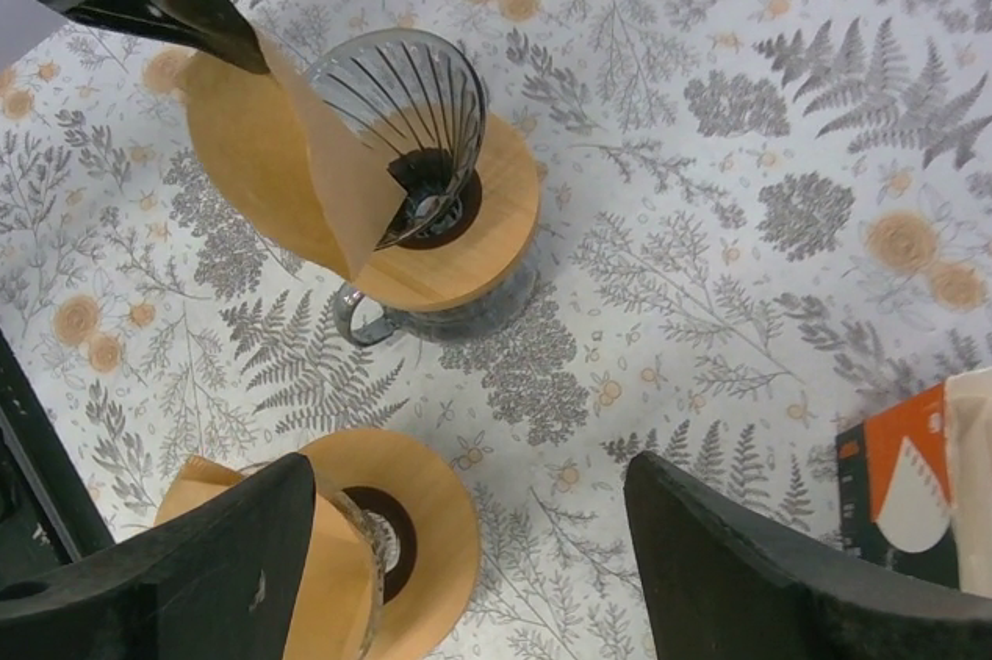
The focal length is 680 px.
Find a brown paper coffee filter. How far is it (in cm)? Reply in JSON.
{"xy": [293, 171], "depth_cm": 26.2}
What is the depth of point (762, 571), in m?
0.08
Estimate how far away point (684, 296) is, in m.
0.43
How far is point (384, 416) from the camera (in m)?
0.45
